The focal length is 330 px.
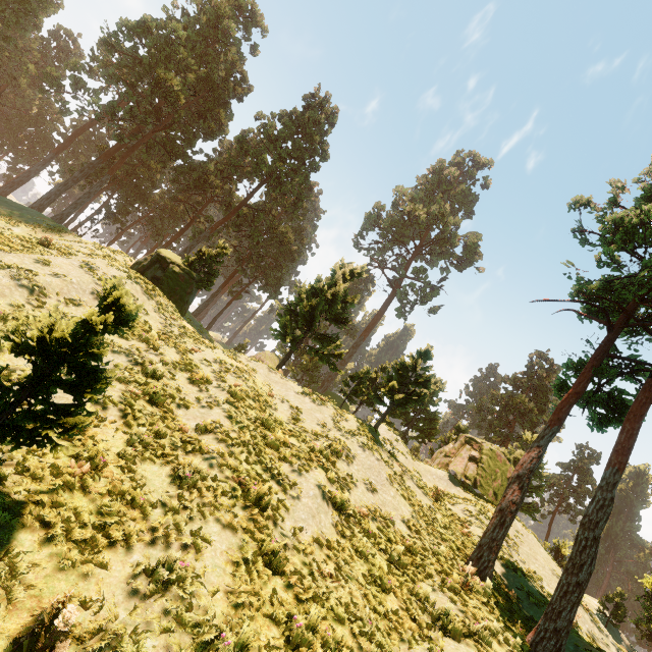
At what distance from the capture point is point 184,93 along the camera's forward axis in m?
38.5

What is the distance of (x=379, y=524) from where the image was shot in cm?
1131

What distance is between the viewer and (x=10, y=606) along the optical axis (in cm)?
394

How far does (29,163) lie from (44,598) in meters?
80.2

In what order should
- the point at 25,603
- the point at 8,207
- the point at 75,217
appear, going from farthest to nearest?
the point at 75,217 > the point at 8,207 > the point at 25,603

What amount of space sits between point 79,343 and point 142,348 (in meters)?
8.51

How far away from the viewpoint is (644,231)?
488 inches

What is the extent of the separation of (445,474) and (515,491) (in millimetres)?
11517

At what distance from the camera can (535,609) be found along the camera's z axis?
12422 millimetres

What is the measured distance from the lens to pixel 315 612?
20.6 ft

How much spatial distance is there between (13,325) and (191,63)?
46.0 meters

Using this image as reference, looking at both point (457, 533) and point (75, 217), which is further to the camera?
point (75, 217)

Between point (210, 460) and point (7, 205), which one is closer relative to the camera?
point (210, 460)

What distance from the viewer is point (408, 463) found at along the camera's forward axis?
68.3ft

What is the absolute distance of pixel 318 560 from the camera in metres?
7.69

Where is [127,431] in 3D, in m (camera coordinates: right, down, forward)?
(-4.90, 2.61, 8.06)

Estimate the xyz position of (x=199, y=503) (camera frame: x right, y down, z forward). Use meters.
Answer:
(-2.70, 3.78, 6.93)

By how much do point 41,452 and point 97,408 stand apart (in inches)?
67.8

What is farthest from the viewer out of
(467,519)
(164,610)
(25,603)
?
(467,519)

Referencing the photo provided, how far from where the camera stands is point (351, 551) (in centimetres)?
880

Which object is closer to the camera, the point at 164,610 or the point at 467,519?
the point at 164,610

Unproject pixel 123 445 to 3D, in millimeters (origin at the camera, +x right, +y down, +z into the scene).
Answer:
(-4672, 2765, 7531)

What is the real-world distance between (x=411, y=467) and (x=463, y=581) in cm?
1154
